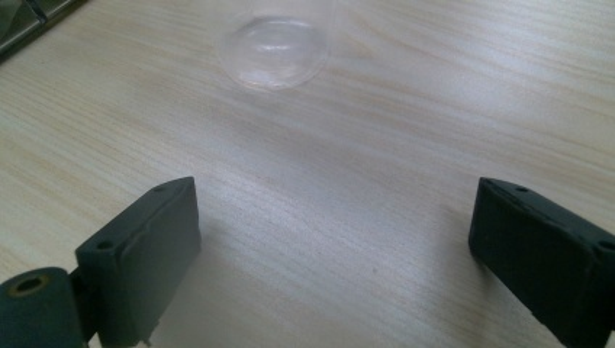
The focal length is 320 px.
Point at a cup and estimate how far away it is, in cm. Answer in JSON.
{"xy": [271, 42], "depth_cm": 14.9}
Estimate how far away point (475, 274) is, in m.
0.100
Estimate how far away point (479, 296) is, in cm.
9.7
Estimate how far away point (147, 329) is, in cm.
6.5
